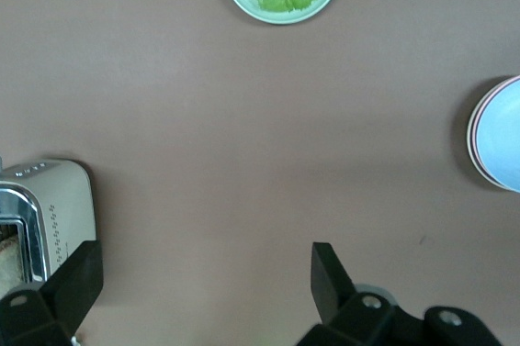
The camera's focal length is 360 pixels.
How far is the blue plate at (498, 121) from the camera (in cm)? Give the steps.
Actual size ≈ 15.5 cm
Opposite edges: (497, 90), (497, 182)
Size in pixels = 182 - 90 = 92 px
Distance from the camera = focal length · actual size / size in pixels = 360 · 15.5 / 92 = 60.7 cm
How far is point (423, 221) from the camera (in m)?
0.64
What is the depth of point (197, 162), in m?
0.65
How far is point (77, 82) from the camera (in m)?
0.64
